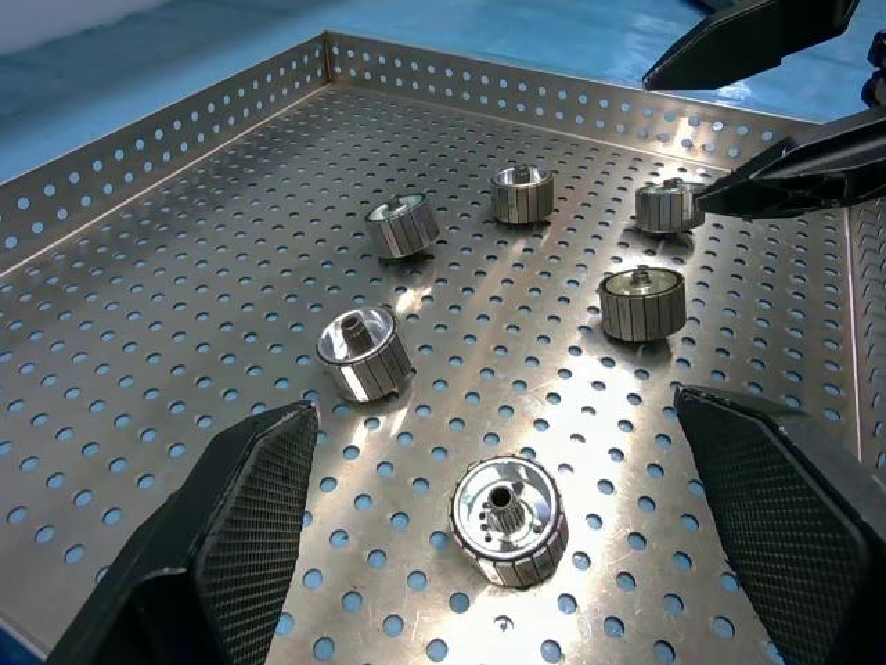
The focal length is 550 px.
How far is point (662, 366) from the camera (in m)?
0.25
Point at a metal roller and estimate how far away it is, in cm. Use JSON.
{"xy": [644, 298], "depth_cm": 23.9}
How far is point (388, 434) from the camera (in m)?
0.22
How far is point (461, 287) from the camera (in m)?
0.28
